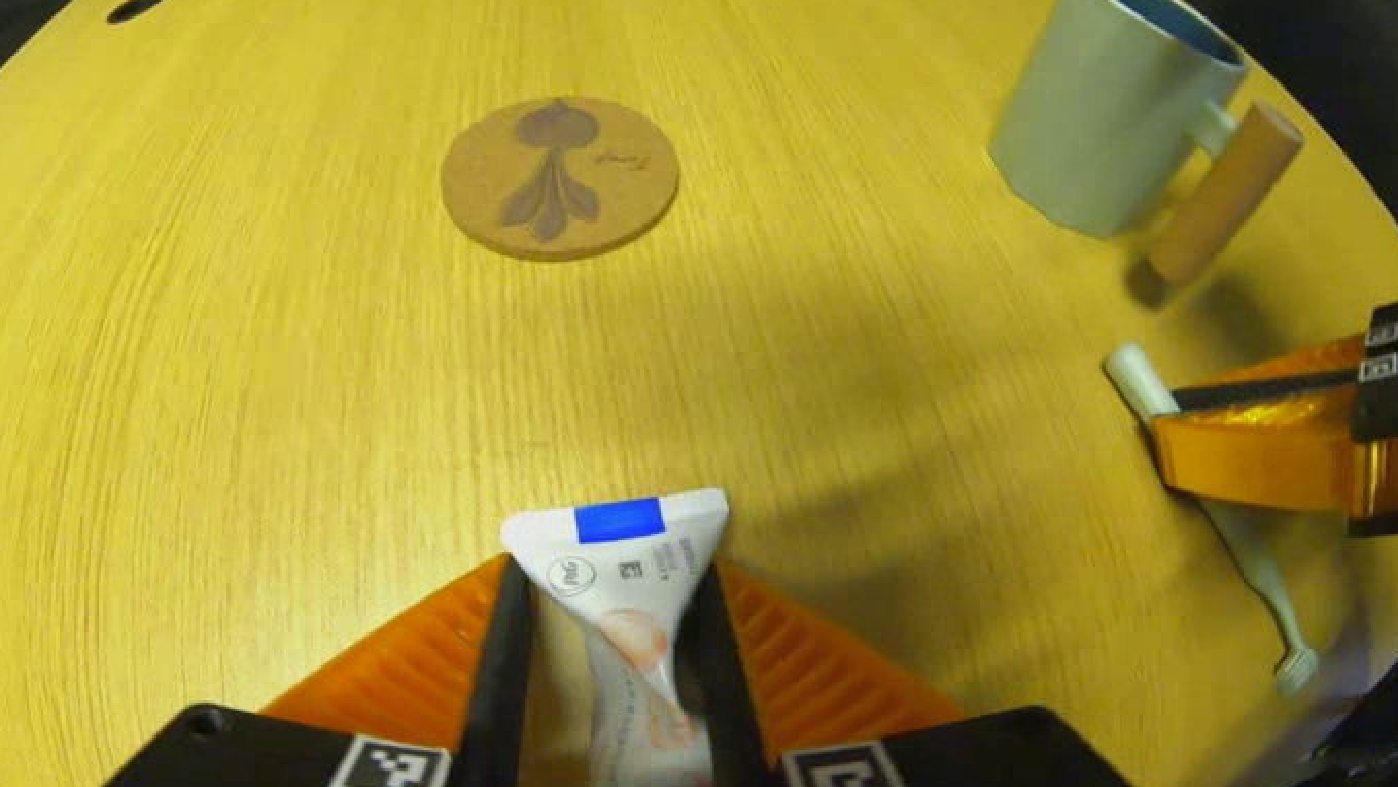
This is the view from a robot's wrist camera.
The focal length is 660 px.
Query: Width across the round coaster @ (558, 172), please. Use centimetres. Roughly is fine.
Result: It's about 7 centimetres across.
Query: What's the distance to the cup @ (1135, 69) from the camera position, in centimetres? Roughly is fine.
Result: Close to 14 centimetres.
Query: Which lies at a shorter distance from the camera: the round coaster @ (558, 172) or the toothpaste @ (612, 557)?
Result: The toothpaste is in front.
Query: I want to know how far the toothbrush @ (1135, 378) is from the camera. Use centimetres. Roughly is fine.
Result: Looks like 15 centimetres.
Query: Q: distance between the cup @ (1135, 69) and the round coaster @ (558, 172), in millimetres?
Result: The distance is about 185 millimetres.
